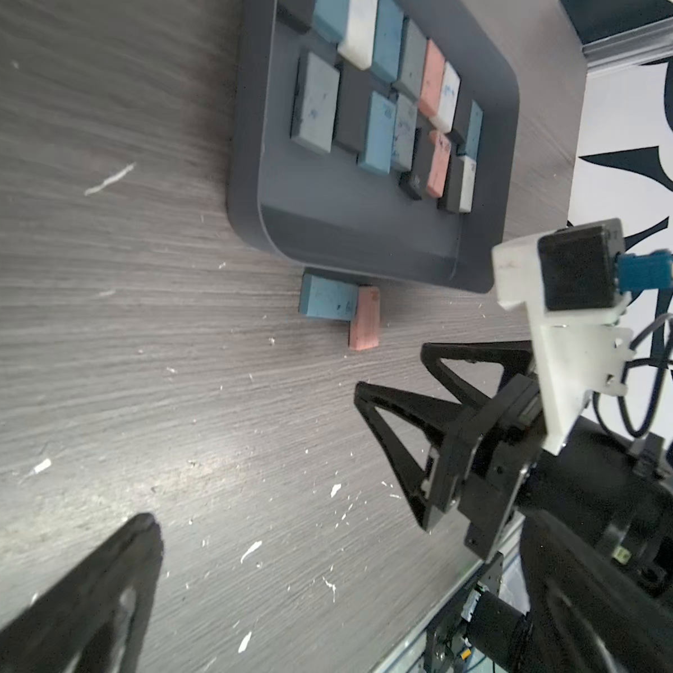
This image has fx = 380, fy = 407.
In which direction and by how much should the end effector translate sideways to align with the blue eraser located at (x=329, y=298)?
0.2 cm to the left.

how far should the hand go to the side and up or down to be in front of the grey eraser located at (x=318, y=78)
Adjust 0.9 cm to the left and 10.9 cm up.

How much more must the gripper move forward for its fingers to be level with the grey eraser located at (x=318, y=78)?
Around 19.8 cm forward.

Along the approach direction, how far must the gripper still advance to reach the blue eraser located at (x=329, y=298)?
Estimated 16.7 cm.

